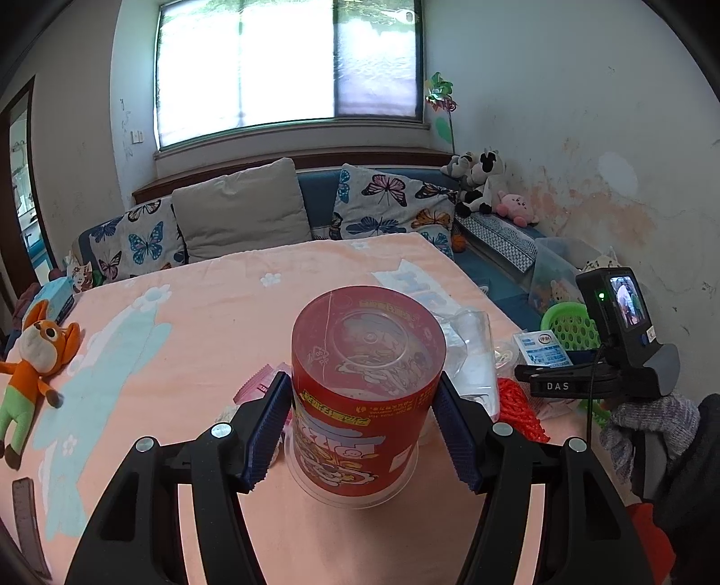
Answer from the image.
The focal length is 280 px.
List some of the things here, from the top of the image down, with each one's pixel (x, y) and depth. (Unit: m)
black white plush toy: [472, 171]; 1.205 m
butterfly print pillow: [369, 203]; 1.176 m
beige cushion: [263, 207]; 1.069 m
pink plush toy: [515, 207]; 1.066 m
clear plastic container: [559, 261]; 0.693 m
pink snack package: [256, 387]; 0.261 m
red mesh bag: [515, 411]; 0.211 m

